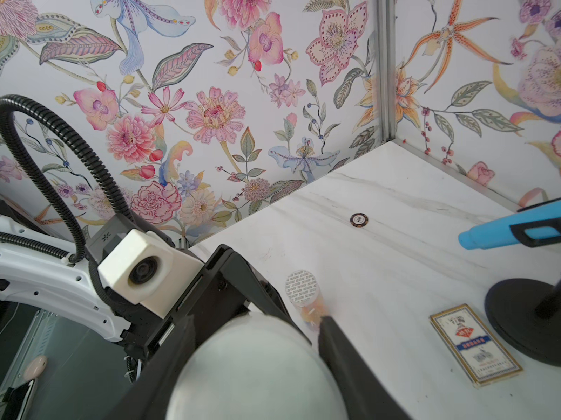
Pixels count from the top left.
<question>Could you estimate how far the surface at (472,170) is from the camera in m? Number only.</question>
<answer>0.593</answer>
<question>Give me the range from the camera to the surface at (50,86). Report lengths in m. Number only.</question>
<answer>0.438</answer>
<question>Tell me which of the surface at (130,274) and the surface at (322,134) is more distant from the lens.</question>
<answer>surface at (322,134)</answer>
